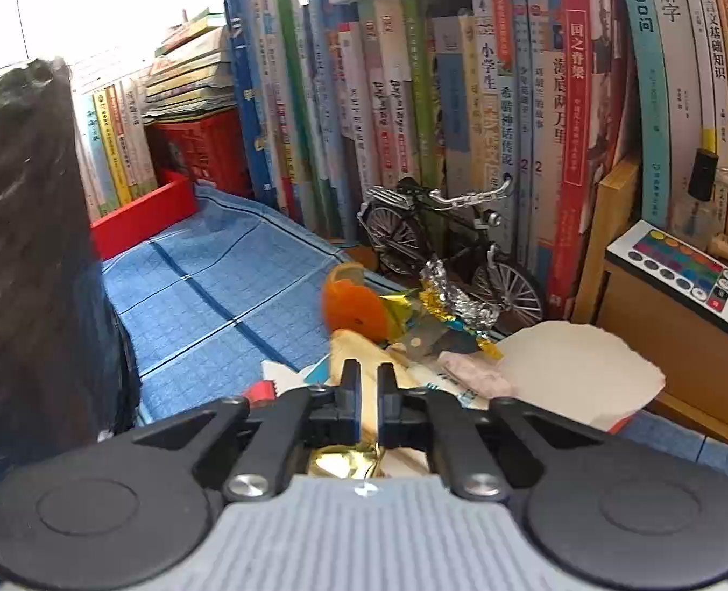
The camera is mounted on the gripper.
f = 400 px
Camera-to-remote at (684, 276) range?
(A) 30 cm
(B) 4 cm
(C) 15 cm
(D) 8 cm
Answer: C
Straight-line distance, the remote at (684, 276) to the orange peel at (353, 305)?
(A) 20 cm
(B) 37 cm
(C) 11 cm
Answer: A
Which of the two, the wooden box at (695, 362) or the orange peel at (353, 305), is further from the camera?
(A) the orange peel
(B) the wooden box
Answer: A
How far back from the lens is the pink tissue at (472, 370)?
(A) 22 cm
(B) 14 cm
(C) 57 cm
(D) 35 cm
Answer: A
